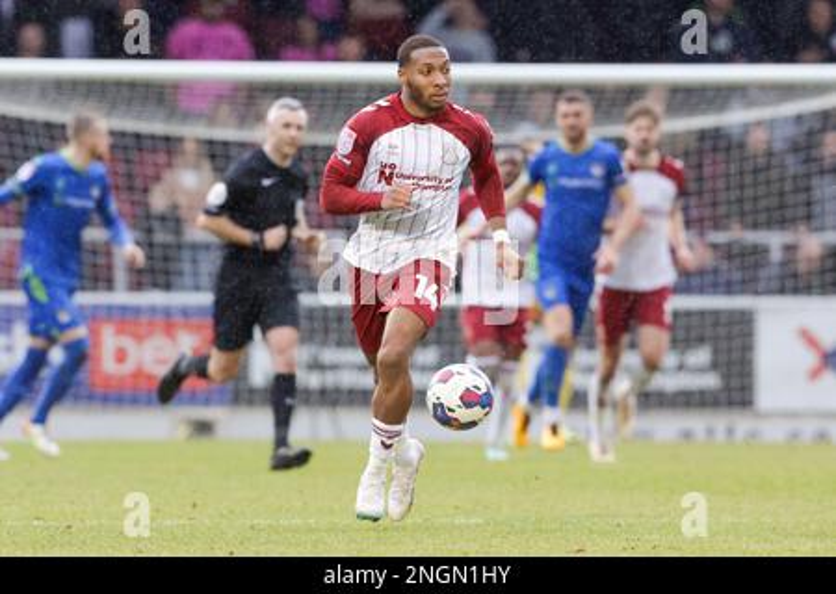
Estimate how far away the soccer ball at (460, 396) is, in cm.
880.5
